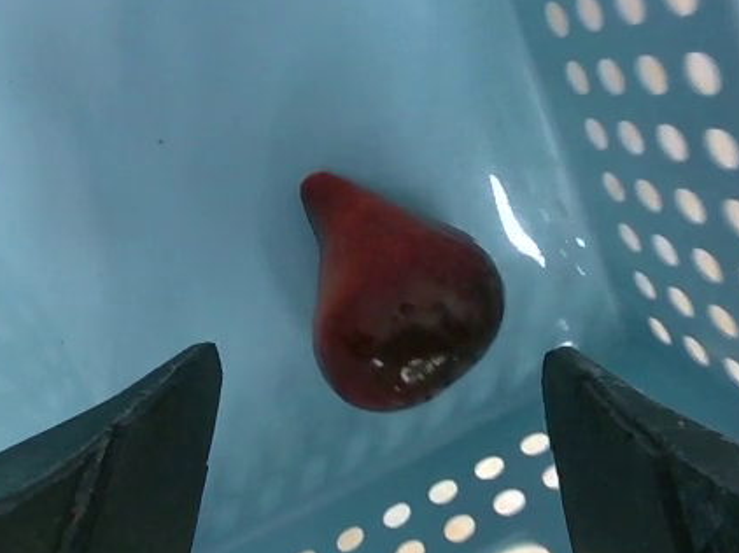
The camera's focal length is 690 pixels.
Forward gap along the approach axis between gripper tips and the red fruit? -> 1.2cm
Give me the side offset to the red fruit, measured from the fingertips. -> right 0.6cm
